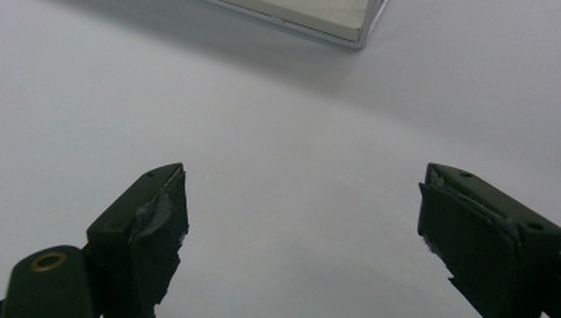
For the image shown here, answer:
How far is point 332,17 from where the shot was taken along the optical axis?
206 mm

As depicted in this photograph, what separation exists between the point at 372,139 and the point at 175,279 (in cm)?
12.6

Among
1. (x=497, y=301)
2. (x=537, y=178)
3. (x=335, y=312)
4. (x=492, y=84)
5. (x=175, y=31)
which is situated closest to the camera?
(x=497, y=301)

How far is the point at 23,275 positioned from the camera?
59 mm

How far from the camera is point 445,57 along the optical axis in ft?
0.684

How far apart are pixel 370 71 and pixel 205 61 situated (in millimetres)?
105

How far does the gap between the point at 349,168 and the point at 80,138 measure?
6.21 inches

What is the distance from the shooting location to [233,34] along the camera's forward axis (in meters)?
0.225

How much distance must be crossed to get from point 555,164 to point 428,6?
0.125m

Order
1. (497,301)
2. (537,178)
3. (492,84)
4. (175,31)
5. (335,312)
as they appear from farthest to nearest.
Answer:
(175,31) > (492,84) > (537,178) > (335,312) > (497,301)

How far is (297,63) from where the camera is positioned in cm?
21.2

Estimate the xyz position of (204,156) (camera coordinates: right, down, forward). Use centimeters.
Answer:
(-4.3, -0.1, 18.6)

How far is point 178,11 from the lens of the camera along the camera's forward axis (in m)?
0.237

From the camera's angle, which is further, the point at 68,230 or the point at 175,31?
the point at 175,31

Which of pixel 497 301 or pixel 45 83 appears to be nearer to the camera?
pixel 497 301

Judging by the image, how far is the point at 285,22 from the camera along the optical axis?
0.720ft

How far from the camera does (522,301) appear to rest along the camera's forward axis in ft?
0.220

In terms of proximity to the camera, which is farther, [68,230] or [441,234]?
[68,230]

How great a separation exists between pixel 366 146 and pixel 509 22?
0.134m

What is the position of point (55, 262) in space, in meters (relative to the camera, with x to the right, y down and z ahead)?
(-0.045, 0.021, 0.065)

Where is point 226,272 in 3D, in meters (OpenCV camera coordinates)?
(-0.026, 0.055, 0.159)

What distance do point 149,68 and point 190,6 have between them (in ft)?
0.192

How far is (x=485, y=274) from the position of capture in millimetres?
73
